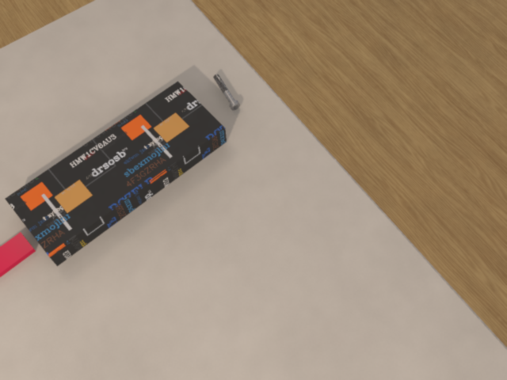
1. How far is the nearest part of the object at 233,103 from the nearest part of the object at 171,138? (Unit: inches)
0.8
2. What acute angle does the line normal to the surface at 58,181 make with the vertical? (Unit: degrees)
0
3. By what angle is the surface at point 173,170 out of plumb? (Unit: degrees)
1
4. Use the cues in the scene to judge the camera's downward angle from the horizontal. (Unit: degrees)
63
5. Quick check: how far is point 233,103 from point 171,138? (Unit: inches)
2.3
